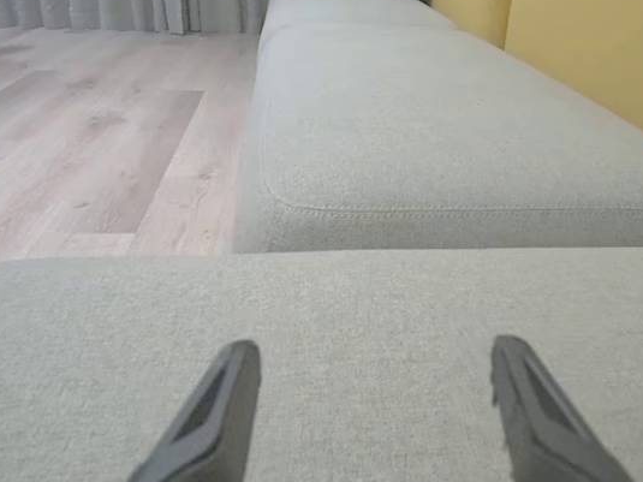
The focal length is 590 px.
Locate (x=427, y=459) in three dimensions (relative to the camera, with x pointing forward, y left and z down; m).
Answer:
(0.234, -0.044, 0.091)

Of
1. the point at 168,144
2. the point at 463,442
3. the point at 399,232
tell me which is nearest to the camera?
the point at 463,442

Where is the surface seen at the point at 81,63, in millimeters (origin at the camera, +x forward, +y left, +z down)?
(2790, 1060, -783)

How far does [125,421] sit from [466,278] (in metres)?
0.227

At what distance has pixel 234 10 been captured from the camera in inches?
143.19

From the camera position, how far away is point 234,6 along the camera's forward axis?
3.633 metres

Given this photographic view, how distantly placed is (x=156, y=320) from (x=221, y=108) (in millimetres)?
1942

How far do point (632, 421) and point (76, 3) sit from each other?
391.1cm

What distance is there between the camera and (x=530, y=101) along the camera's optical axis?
848 mm

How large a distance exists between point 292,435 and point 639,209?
1.686 ft

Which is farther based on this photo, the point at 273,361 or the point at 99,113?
the point at 99,113

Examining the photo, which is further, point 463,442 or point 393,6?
point 393,6

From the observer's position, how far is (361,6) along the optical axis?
1.866 meters

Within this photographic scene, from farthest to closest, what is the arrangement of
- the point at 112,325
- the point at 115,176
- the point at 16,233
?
the point at 115,176 → the point at 16,233 → the point at 112,325

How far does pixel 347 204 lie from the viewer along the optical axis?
59.1 cm

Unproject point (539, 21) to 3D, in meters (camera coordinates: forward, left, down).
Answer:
(1.330, -0.488, -0.491)

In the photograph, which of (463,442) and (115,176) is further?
(115,176)

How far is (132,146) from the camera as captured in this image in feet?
5.854

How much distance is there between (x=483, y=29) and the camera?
5.532 feet

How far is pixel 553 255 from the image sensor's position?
420mm

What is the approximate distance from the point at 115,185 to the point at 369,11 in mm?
875

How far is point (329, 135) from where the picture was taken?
706 mm
